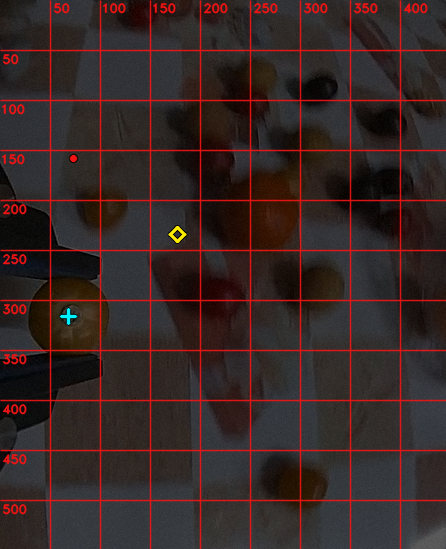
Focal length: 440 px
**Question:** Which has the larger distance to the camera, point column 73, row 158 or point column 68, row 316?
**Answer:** Point column 73, row 158 is further.

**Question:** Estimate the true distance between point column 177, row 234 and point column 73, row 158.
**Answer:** I'd say 6.6 centimetres.

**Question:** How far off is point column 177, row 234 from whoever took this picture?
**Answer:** 21.0 centimetres, roughly.

